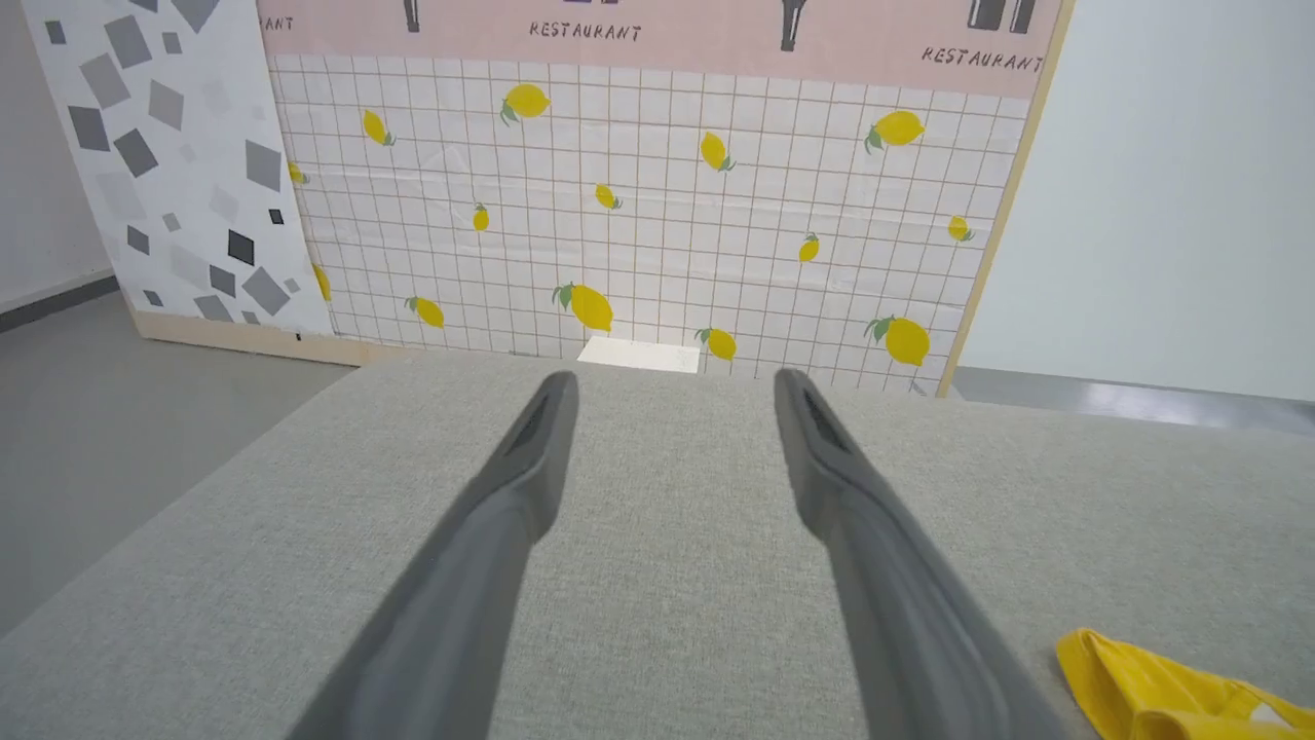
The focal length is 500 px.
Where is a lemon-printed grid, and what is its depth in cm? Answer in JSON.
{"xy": [686, 255], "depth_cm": 89.7}
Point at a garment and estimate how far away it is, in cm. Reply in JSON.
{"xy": [1148, 700], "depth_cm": 18.1}
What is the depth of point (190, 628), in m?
0.219
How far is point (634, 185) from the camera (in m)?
0.855
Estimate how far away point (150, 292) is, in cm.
110.3
